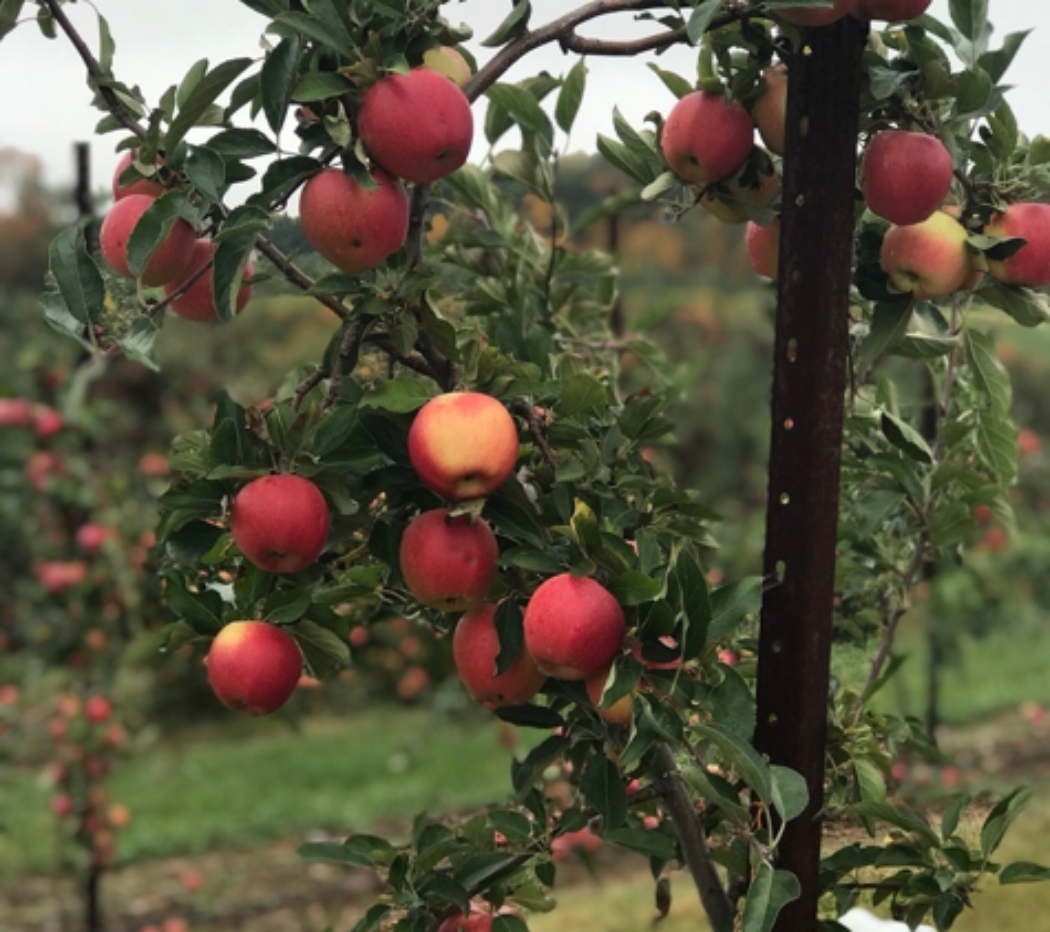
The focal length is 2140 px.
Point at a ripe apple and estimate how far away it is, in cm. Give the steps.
Position in the image: (416, 124)
Endpoints: (365, 93), (467, 155)
Apparent size = √((467 - 365)² + (155 - 93)²) = 119 px
True size ≈ 7.7 cm
Depth = focal length × true size / apparent size = 2140 × 7.7 / 119 = 138.5 cm
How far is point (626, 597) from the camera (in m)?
1.41
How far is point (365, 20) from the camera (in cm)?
140.0
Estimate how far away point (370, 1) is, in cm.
137.8
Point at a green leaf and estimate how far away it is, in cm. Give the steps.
Position in the image: (279, 80)
Endpoints: (270, 126), (288, 34)
Apparent size = √((288 - 270)² + (126 - 34)²) = 94 px
True size ≈ 6.1 cm
Depth = focal length × true size / apparent size = 2140 × 6.1 / 94 = 138.9 cm
